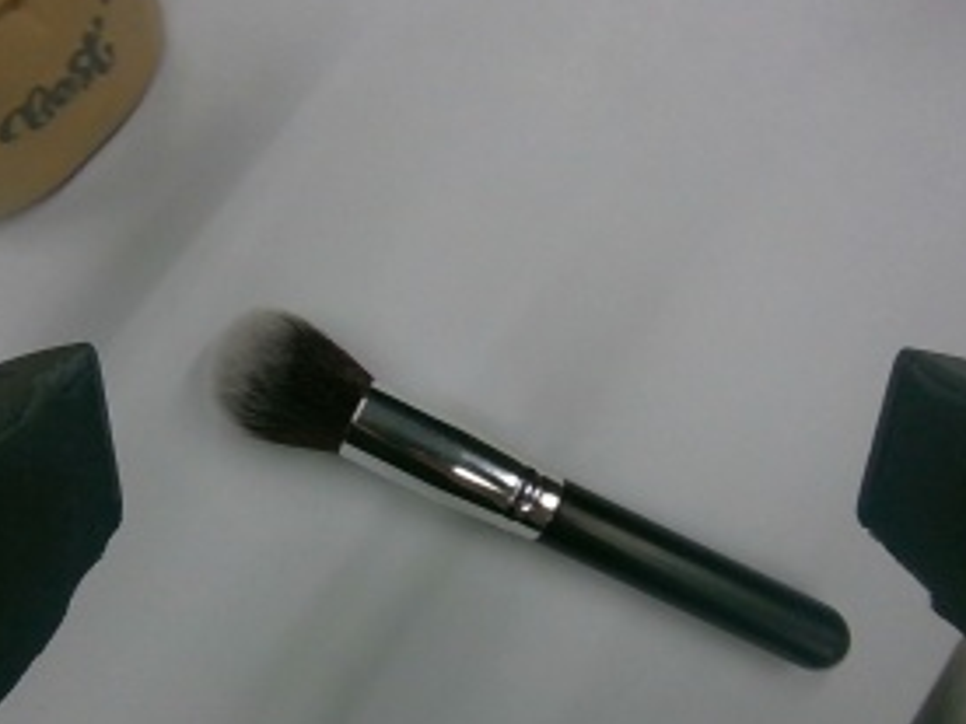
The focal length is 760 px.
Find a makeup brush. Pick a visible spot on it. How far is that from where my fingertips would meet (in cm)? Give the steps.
Where the fingertips would meet: at (471, 369), depth ≈ 10.8 cm
Makeup brush: at (299, 393), depth ≈ 16.9 cm
Forward = object depth − fingertip depth = 16.9 − 10.8 = 6.1 cm
Right of the fingertips ≈ -3.5 cm
Down from the fingertips ≈ 0.3 cm
Total distance = √(forward² + right² + down²) = √(6.1² + (-3.5)² + 0.3²) = 7.0 cm
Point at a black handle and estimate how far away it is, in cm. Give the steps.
Location: (600, 533)
Opposite edges: (559, 513), (845, 651)
Apparent size = √((845 − 559)² + (651 − 513)²) = 318 px
True size ≈ 7.5 cm
Depth = focal length × true size ÷ apparent size = 760 × 7.5 ÷ 318 = 17.9 cm
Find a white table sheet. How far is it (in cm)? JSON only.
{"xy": [624, 201], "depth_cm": 20.3}
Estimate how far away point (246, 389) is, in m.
0.17
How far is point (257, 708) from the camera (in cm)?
17.8
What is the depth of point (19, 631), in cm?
6.7
